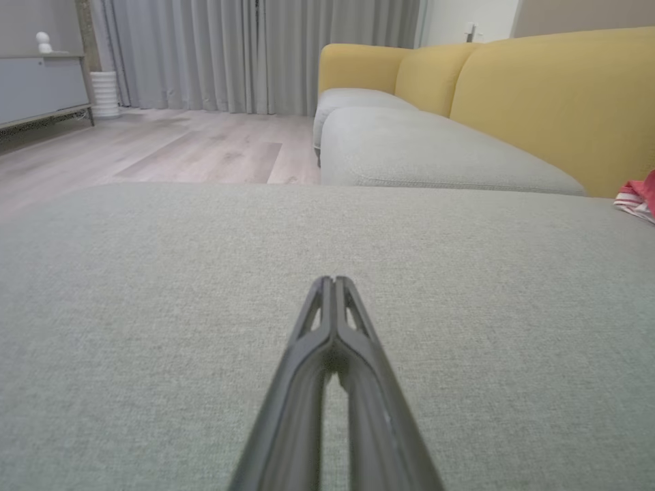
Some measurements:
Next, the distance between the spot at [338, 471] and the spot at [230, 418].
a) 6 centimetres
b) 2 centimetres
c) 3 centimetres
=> a
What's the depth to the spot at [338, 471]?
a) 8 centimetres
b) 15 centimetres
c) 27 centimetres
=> b
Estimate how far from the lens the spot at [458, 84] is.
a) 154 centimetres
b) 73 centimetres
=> a
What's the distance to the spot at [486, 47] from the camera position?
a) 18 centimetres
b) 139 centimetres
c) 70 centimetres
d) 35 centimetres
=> b
